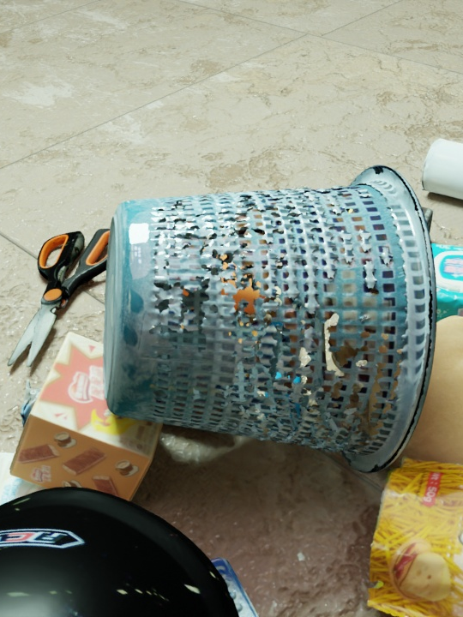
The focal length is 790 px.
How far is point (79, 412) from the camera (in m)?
0.574
